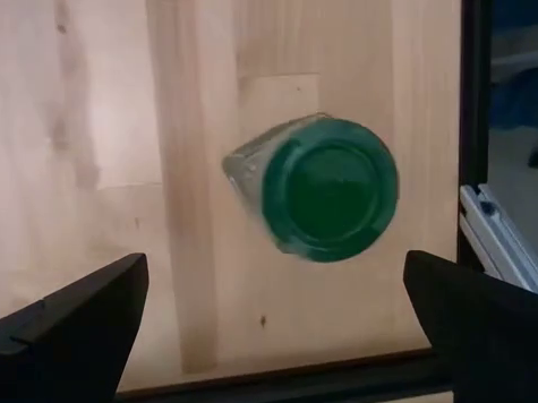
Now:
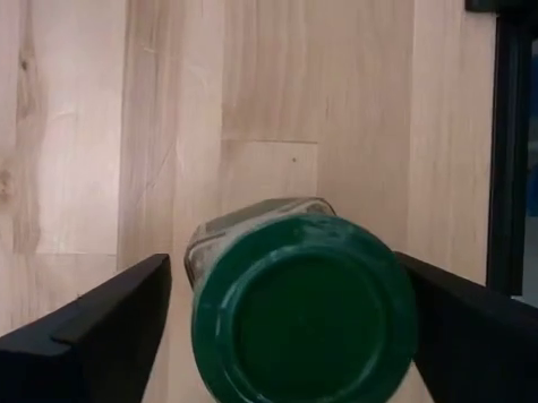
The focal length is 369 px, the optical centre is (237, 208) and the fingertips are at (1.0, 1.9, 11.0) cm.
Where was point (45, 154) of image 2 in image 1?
[92, 107]
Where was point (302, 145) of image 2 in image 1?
[305, 76]
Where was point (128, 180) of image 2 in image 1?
[163, 122]
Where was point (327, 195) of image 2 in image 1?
[328, 114]
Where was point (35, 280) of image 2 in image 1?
[100, 209]
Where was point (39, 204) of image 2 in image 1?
[92, 149]
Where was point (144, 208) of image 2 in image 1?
[179, 143]
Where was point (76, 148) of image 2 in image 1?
[116, 99]
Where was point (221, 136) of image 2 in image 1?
[236, 76]
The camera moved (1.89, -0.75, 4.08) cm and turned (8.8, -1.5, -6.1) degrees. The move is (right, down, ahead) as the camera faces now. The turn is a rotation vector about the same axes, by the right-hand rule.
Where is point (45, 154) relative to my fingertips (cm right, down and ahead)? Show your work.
In image 1: (92, 107)
Lens distortion: small
With the camera's turn undone = (92, 107) rotated by (-8.8, 1.5, 6.1) degrees = (116, 153)
Shift in x = 116 - 45 = 71 px
Pixels from centre = 116 - 237 = -121 px
Depth = (focal length * move right - pixels from centre * move ahead) / shift = (369 * 1.89 - (-121) * 4.08) / 71 = (697.41 - (-493.68)) / 71 = 1191.09 / 71 = 16.8 cm
Right of the camera = (x - centre x) * depth / focal length = (45 - 237) * 16.8 / 369 = -8.7 cm
Down from the camera = (y - centre y) * depth / focal length = (154 - 208) * 16.8 / 369 = -2.5 cm
Offset = (right, down, depth) - fingertips = (-8.7, -2.5, 16.8) - (1.0, 1.9, 11.0) = (-9.7, -4.4, 5.8) cm
Between the fingers? no
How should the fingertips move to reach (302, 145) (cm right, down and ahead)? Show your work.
In image 1: (305, 76)
Lens distortion: small
With the camera's turn undone = (305, 76) rotated by (-8.8, 1.5, 6.1) degrees = (322, 144)
Shift in x = 322 - 302 = 20 px
Pixels from centre = 322 - 237 = 85 px
Depth = (focal length * move right - pixels from centre * move ahead) / shift = (369 * 1.89 - 85 * 4.08) / 20 = (697.41 - 346.8) / 20 = 350.61 / 20 = 17.5 cm
Right of the camera = (x - centre x) * depth / focal length = (302 - 237) * 17.5 / 369 = 3.1 cm
Down from the camera = (y - centre y) * depth / focal length = (145 - 208) * 17.5 / 369 = -3.0 cm
Offset = (right, down, depth) - fingertips = (3.1, -3.0, 17.5) - (1.0, 1.9, 11.0) = (2.1, -4.9, 6.5) cm
Between the fingers? no
